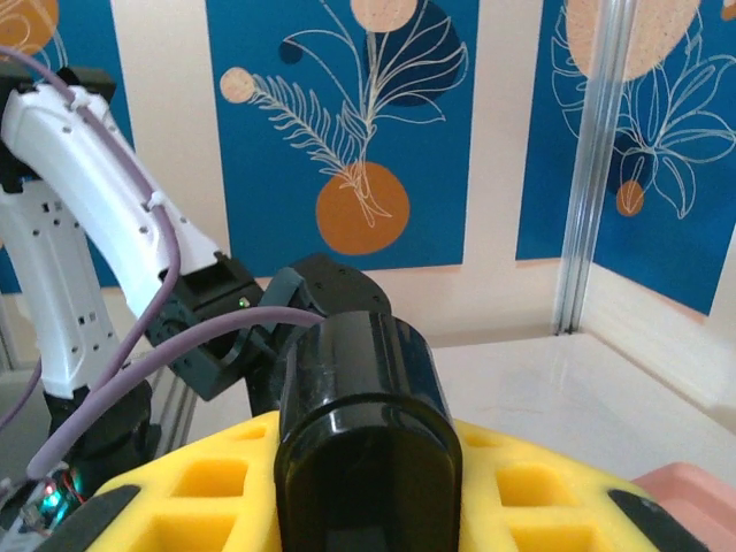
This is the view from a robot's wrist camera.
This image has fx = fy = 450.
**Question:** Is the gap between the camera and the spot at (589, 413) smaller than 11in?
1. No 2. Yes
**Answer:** 1.

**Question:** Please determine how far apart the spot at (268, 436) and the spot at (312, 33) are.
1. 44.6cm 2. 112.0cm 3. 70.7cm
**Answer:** 3.

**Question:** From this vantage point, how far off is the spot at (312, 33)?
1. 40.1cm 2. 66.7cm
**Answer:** 2.

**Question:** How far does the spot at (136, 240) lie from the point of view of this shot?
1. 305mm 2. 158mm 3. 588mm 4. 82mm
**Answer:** 1.

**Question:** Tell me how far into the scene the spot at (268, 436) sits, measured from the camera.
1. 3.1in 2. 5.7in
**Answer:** 1.

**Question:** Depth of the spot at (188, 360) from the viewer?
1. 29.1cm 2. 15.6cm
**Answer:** 1.

